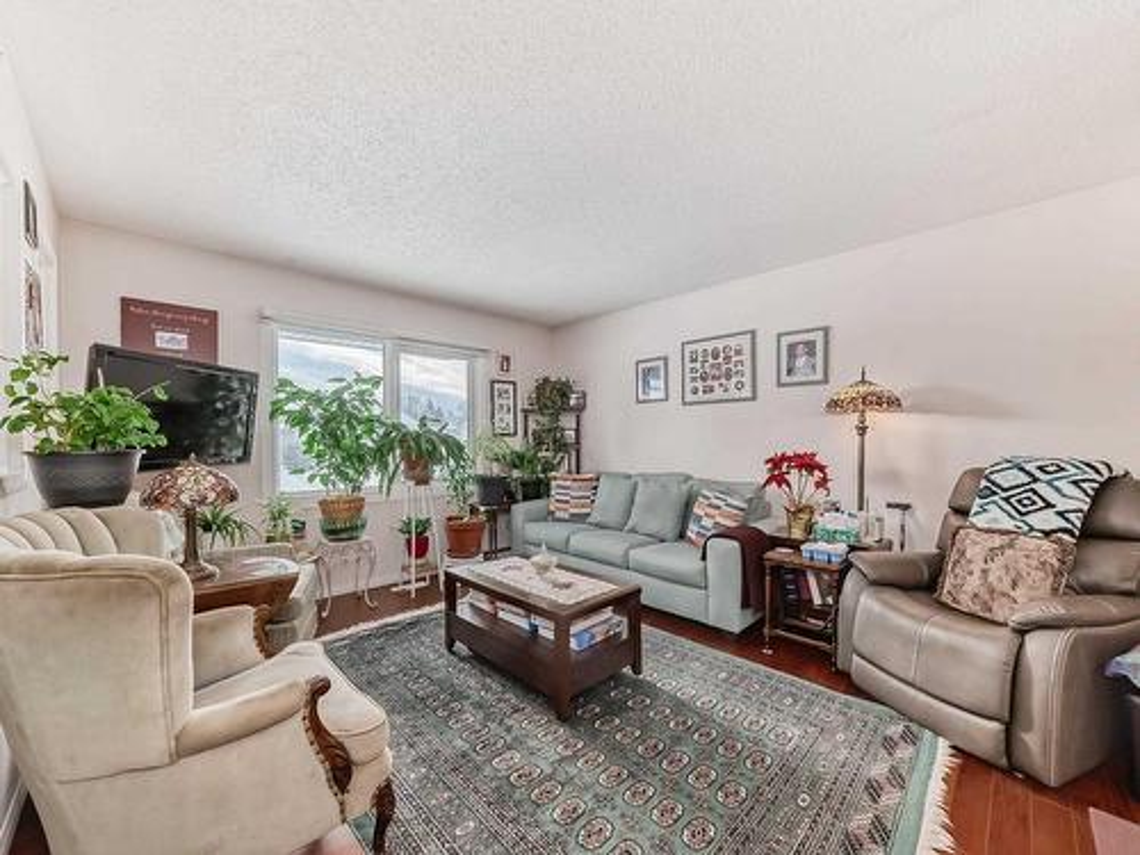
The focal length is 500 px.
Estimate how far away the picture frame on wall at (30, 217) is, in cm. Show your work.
Edge pixels: (28, 182), (32, 247)
Actual size ~ 25.2 cm
Size in pixels = sqrt((32 - 28)**2 + (247 - 182)**2) = 65 px
Depth = focal length * actual size / size in pixels = 500 * 25.2 / 65 = 193.8 cm
